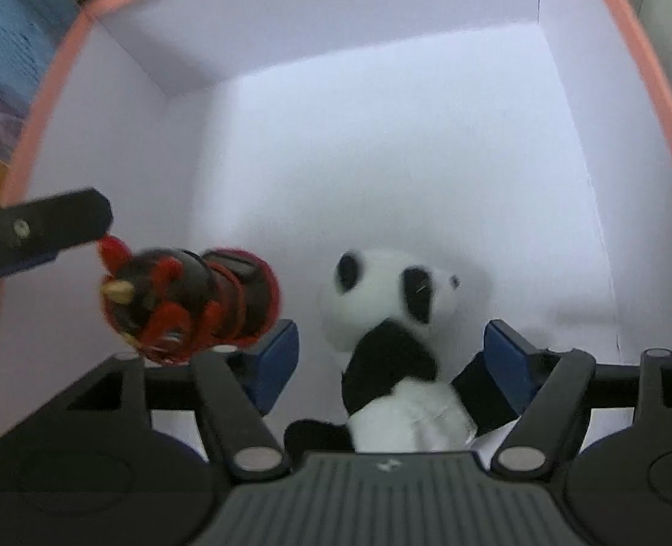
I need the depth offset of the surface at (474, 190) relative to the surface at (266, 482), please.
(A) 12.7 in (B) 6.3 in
B
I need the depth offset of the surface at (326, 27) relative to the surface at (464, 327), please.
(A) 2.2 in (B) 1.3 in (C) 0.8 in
A
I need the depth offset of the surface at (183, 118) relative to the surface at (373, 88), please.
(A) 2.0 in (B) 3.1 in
A
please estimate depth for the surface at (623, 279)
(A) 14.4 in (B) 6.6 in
B
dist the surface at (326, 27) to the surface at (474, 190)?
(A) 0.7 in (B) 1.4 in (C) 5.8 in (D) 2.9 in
C
